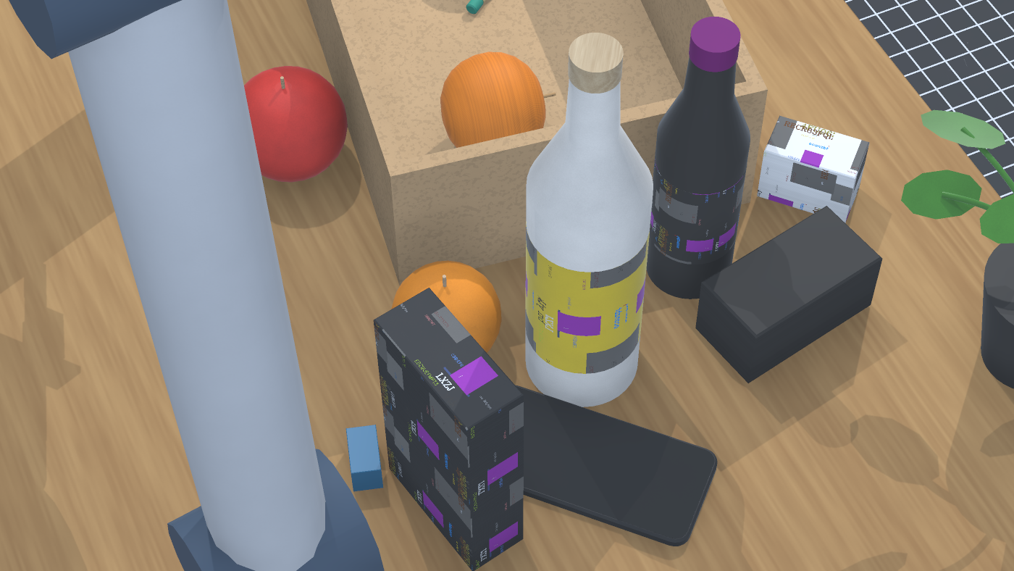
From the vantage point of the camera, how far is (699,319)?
1.29m

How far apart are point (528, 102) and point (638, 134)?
102mm

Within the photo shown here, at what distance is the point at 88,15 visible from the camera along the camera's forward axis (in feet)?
2.29

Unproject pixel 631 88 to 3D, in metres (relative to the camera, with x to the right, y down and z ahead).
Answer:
(0.094, -0.148, 1.431)

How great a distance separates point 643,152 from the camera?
1.29 metres

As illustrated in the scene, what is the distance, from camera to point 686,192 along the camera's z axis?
4.029 feet

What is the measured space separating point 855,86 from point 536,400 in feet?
1.23

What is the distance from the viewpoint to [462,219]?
128.8cm

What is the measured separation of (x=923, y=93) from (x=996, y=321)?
3.554 ft

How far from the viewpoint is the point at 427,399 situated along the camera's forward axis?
1.09 metres

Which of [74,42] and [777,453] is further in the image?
[777,453]

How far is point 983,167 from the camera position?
219.5 centimetres

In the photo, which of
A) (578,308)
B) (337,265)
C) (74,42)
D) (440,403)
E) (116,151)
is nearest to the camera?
(74,42)

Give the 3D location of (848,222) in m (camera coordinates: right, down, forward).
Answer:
(0.243, -0.045, 1.358)

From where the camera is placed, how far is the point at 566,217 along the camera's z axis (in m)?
1.11

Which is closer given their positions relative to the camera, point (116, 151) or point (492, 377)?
point (116, 151)

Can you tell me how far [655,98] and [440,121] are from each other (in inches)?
6.37
